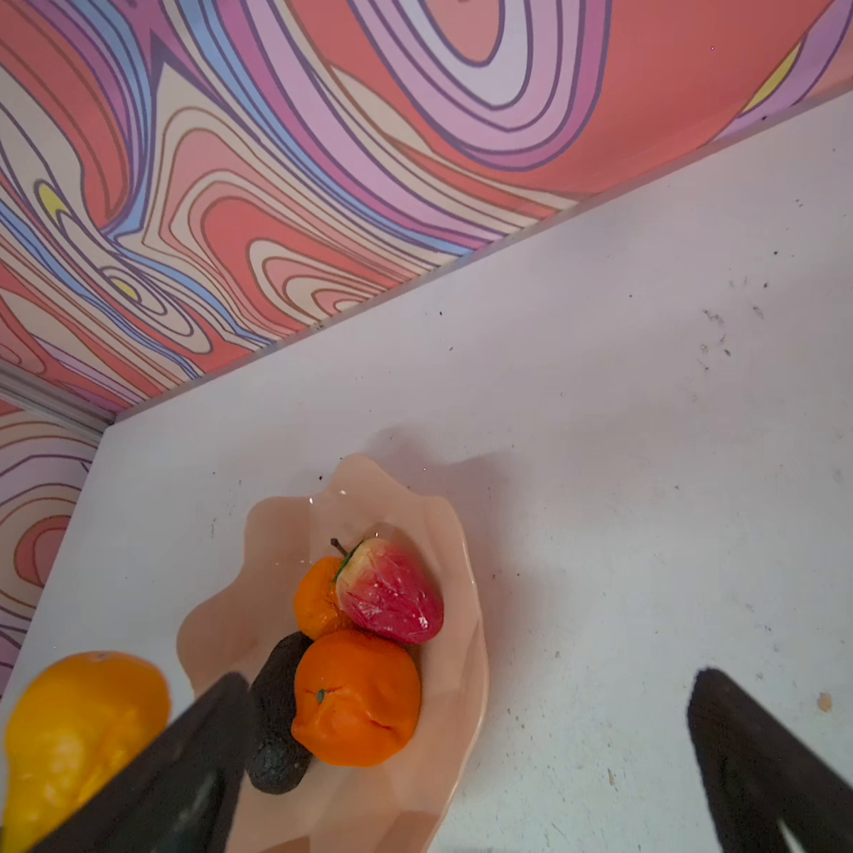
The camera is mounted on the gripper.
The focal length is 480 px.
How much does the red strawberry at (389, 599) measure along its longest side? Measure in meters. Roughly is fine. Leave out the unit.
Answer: 0.07
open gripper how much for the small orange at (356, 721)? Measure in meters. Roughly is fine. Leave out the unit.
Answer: 0.07
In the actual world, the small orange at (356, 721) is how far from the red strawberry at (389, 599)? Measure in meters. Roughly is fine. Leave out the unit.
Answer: 0.06
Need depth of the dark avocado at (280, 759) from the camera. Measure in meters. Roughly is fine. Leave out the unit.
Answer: 0.29
